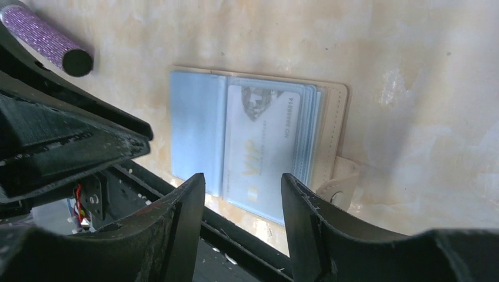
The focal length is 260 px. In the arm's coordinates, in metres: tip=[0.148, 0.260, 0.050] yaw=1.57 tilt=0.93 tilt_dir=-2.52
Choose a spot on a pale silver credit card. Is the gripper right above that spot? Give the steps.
Pale silver credit card: pixel (262, 108)
Where the gripper would land: (272, 167)
Offset right in the image ≈ -0.008 m
Offset up in the image ≈ 0.039 m
Image right, in the arm's axes = (cos(yaw), sin(yaw)) = (cos(1.57), sin(1.57)) = (0.001, 1.000)
Image up, in the arm's axes = (-sin(yaw), cos(yaw)) = (-1.000, 0.001)
Move = offset right * image right + offset up * image up = -0.008 * (0.001, 1.000) + 0.039 * (-1.000, 0.001) = (-0.039, -0.008) m
Target = tip + move = (0.148, 0.260) + (-0.039, -0.008) = (0.109, 0.252) m
Distance to move = sqrt((-0.039)^2 + (-0.008)^2) = 0.040 m
Lined up (within 0.02 m)? 0.040 >= 0.02, so no
